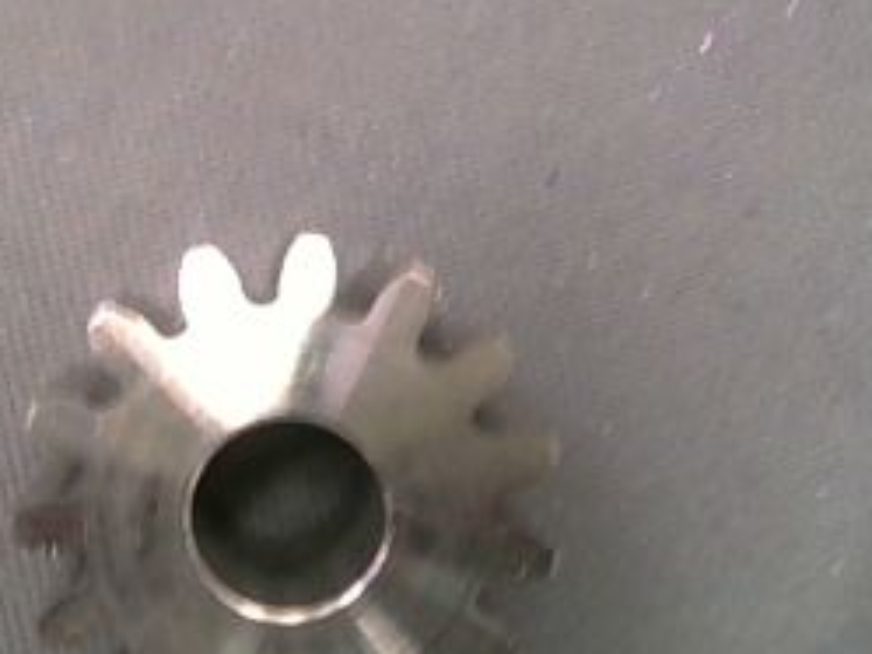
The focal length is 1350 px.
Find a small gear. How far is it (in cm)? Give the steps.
Position in the image: (285, 477)
Edges: (45, 492), (517, 523)
Size in pixels = sqrt((517 - 45)^2 + (523 - 492)^2) = 473 px
Actual size: about 3.6 cm
Distance = focal length * actual size / size in pixels = 1350 * 3.6 / 473 = 10.3 cm
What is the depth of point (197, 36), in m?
0.121
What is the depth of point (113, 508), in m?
0.100
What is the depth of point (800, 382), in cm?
12.6
